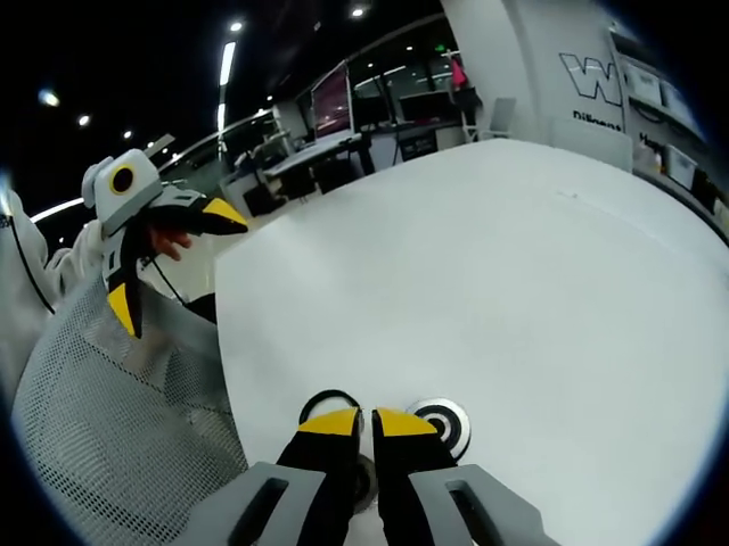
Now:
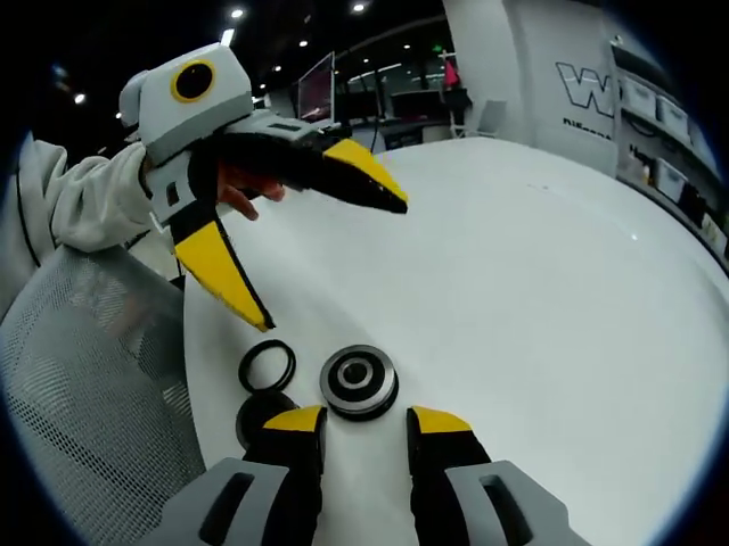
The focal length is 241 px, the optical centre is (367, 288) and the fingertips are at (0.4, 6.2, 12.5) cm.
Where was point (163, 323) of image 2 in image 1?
[185, 349]
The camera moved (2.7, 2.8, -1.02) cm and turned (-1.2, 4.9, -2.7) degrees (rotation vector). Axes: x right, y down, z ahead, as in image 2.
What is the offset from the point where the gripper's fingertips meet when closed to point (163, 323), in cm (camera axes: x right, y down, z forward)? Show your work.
Same point in image 1: (185, 349)
Lens distortion: too large to triangulate
Estimated depth ≈ 20.2 cm
Right of the camera ≈ -23.5 cm
Down from the camera ≈ 4.1 cm
Offset = (right, down, depth) - fingertips = (-23.5, 4.1, 20.2) - (0.4, 6.2, 12.5) = (-23.9, -2.1, 7.7) cm
Between the fingers? no
